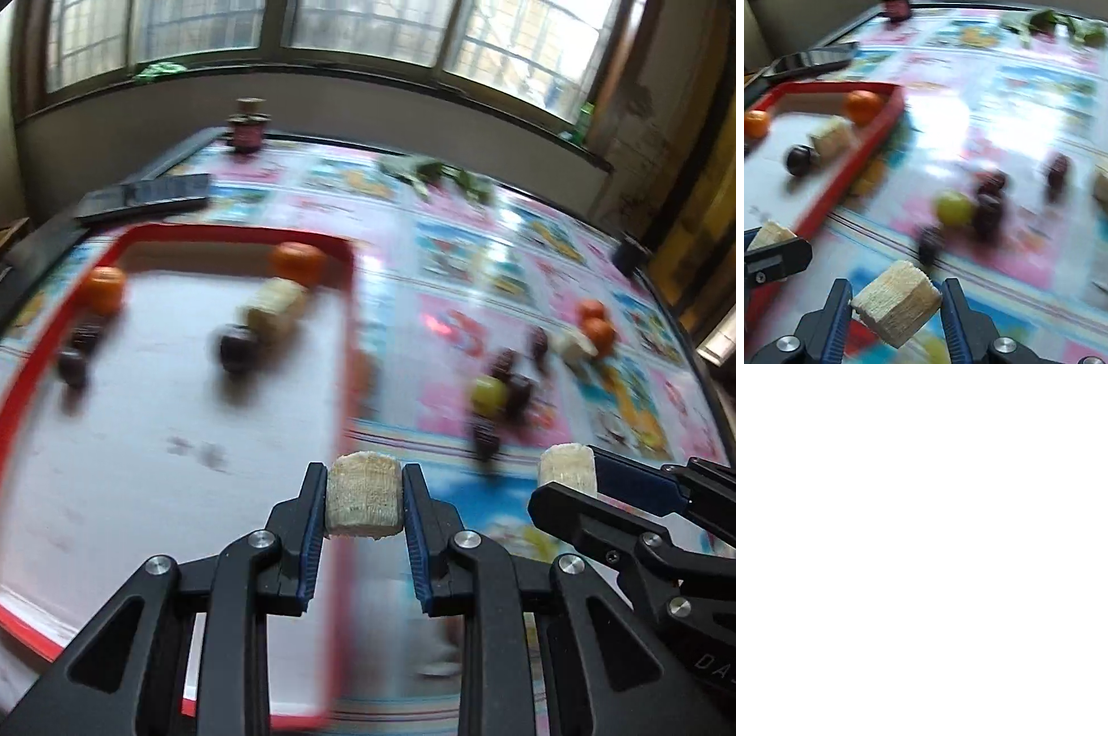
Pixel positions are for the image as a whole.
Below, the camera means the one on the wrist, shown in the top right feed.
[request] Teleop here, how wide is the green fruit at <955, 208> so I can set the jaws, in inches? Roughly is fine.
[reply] 1
